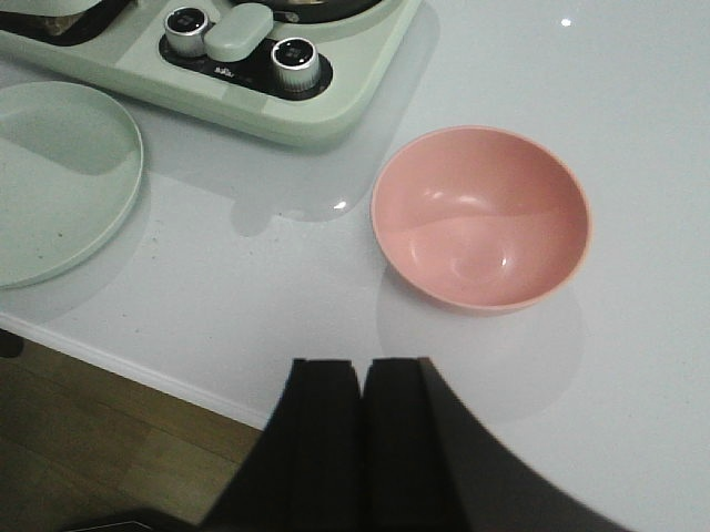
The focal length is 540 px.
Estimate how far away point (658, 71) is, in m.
0.477
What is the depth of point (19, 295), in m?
0.379
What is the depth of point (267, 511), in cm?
7.1
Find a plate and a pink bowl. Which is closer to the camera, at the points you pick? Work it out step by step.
Plate: at (70, 141), depth ≈ 43.8 cm
Pink bowl: at (482, 224), depth ≈ 38.7 cm
Depths: 38.7 < 43.8
Closer to the camera: pink bowl
